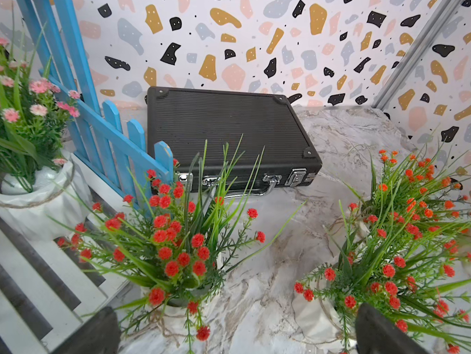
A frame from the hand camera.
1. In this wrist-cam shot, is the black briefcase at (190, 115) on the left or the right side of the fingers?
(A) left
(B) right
(A)
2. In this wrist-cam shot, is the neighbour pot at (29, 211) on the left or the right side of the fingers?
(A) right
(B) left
(B)
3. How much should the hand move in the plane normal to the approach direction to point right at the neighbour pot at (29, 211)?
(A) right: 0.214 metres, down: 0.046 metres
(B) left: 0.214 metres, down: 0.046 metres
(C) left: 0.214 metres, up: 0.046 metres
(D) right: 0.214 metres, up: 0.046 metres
(B)
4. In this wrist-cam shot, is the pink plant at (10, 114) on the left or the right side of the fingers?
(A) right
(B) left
(B)
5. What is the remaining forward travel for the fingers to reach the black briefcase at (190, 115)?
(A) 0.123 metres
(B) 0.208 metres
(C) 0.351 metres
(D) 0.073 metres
(C)
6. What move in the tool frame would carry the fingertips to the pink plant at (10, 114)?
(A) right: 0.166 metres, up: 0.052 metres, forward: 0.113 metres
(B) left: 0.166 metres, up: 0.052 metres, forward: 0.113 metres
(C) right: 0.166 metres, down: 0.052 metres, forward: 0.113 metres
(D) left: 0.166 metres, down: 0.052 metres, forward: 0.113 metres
(B)
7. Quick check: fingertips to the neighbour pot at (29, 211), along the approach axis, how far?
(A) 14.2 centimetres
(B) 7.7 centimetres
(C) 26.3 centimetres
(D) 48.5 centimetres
(A)
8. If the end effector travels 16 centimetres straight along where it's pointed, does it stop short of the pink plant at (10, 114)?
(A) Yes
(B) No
(B)
